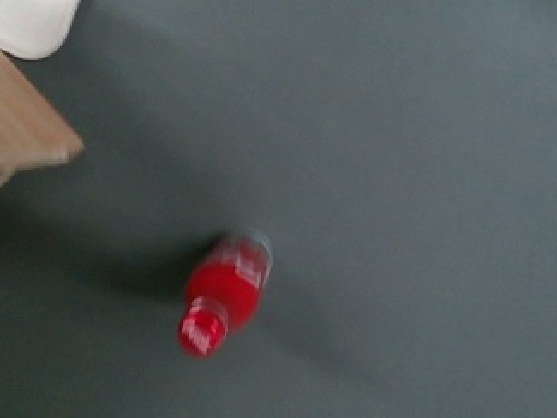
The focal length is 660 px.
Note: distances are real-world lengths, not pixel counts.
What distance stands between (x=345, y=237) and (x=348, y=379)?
0.132 m

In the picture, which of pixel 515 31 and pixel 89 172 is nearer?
pixel 515 31

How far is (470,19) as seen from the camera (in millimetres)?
543

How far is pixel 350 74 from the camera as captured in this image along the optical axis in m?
0.556

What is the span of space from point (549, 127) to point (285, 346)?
29.5 centimetres

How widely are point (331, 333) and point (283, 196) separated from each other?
0.431ft

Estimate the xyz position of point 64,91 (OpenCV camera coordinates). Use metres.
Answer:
(-0.187, -0.102, 0.572)

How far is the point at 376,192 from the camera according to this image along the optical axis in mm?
571

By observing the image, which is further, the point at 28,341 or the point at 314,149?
the point at 28,341

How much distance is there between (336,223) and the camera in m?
0.577

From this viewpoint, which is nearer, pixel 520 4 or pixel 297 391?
pixel 520 4

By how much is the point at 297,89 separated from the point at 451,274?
209mm

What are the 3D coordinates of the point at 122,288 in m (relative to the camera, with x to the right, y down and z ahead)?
(-0.142, 0.073, 0.598)

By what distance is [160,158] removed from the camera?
22.71 inches

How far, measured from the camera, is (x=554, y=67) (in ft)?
1.788

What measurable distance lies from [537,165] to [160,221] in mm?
327

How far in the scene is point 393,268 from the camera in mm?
581

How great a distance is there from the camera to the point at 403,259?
0.579 m

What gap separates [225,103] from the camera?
0.566 m

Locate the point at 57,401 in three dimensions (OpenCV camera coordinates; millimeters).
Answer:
(-211, 184, 621)

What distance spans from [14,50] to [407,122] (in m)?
0.342
